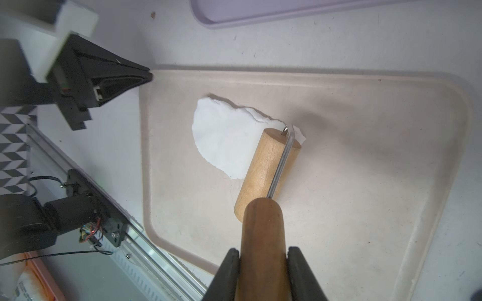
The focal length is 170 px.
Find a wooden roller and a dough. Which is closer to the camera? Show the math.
Wooden roller: pixel (265, 161), depth ≈ 15.3 cm
Dough: pixel (228, 129), depth ≈ 22.4 cm
Depths: 15.3 < 22.4
Answer: wooden roller
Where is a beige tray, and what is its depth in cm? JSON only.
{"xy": [385, 129], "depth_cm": 16.2}
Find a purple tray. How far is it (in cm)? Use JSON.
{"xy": [218, 14], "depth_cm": 20.9}
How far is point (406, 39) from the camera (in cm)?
14.9
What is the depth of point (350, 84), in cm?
16.8
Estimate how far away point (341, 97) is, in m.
0.173
